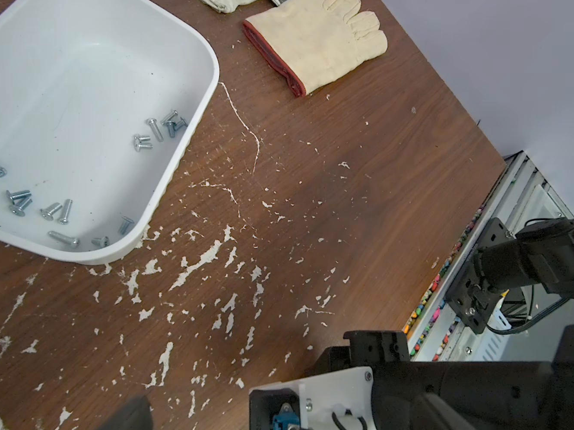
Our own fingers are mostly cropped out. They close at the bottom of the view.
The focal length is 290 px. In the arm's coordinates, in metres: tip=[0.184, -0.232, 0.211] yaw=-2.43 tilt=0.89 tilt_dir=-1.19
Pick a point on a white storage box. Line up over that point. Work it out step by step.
White storage box: pixel (83, 62)
Spot straight below the gripper: (199, 378)
Gap right in the image: about -0.148 m
Gap up in the image: about 0.290 m
Image right, in the arm's axes = (cos(yaw), sin(yaw)) = (cos(-2.43), sin(-2.43)) = (-0.757, -0.653)
Image up, in the arm's axes = (-sin(yaw), cos(yaw)) = (0.653, -0.757)
Move = gap right * image right + gap up * image up = -0.148 * (-0.757, -0.653) + 0.290 * (0.653, -0.757) = (0.301, -0.123) m
Goal = tip + move = (0.184, -0.232) + (0.301, -0.123) = (0.485, -0.355) m
Distance to move = sqrt(0.301^2 + (-0.123)^2) = 0.325 m
Lined up already (within 0.02 m)? 0.325 >= 0.02, so no
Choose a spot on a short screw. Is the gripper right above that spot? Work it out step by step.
Short screw: pixel (55, 207)
Spot straight below the gripper: (199, 378)
Gap right in the image: about -0.140 m
Gap up in the image: about 0.135 m
Image right, in the arm's axes = (cos(yaw), sin(yaw)) = (cos(-2.43), sin(-2.43)) = (-0.757, -0.653)
Image up, in the arm's axes = (-sin(yaw), cos(yaw)) = (0.653, -0.757)
Move = gap right * image right + gap up * image up = -0.140 * (-0.757, -0.653) + 0.135 * (0.653, -0.757) = (0.194, -0.011) m
Goal = tip + move = (0.184, -0.232) + (0.194, -0.011) = (0.378, -0.243) m
Distance to move = sqrt(0.194^2 + (-0.011)^2) = 0.194 m
Lined up (within 0.02 m)? 0.194 >= 0.02, so no
